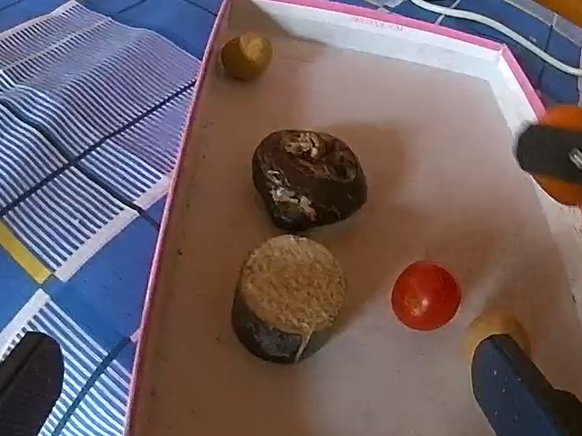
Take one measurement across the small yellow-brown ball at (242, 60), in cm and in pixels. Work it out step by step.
Real span ≈ 2.7 cm
Endpoints: (233, 78), (257, 33)
Span in pixels = √((257 − 233)² + (78 − 33)²) = 51 px
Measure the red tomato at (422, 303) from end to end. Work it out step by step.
Real span ≈ 2.5 cm
Endpoints: (410, 328), (442, 265)
Span in pixels = √((442 − 410)² + (328 − 265)²) = 71 px
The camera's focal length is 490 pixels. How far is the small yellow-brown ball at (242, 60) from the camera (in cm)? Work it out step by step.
Depth = focal length × real span ÷ span in pixels = 490 × 2.7 ÷ 51 = 25.9 cm
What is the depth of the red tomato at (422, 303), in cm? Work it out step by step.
Depth = focal length × real span ÷ span in pixels = 490 × 2.5 ÷ 71 = 17.3 cm
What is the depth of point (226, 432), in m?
0.143
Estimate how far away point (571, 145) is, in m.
0.117
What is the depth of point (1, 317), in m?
0.161
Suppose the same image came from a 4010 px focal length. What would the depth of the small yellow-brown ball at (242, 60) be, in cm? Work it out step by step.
Depth = focal length × real span ÷ span in pixels = 4010 × 2.7 ÷ 51 = 212.3 cm
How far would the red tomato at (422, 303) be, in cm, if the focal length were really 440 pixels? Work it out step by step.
Depth = focal length × real span ÷ span in pixels = 440 × 2.5 ÷ 71 = 15.5 cm
